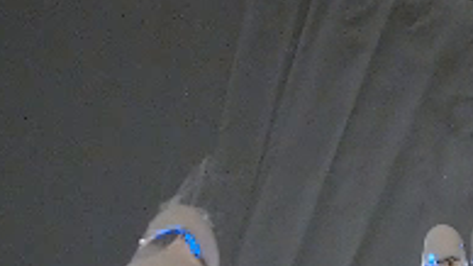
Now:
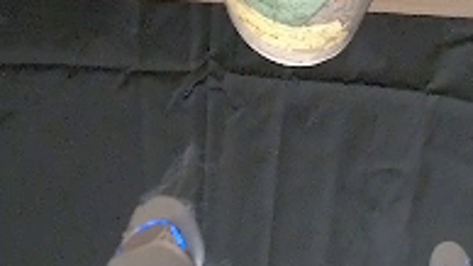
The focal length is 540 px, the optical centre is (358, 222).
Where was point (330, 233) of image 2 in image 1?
[403, 144]
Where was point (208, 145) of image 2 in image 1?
[309, 17]
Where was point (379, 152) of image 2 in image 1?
out of view
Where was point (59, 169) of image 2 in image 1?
out of view
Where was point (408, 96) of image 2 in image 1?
out of view
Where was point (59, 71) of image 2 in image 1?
out of view
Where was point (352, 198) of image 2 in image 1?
[435, 117]
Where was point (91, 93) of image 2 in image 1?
out of view
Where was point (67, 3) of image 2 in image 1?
out of view
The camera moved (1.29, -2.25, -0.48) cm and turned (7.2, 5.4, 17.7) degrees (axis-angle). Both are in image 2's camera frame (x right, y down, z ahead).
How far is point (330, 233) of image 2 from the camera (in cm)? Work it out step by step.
Same point in image 1: (403, 144)
Lens distortion: small, but non-square pixels can throw off triangulation
Estimated depth ≈ 75.1 cm
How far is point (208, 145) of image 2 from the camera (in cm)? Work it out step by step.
Same point in image 1: (309, 17)
Lens distortion: small, but non-square pixels can throw off triangulation
Estimated depth ≈ 76.1 cm
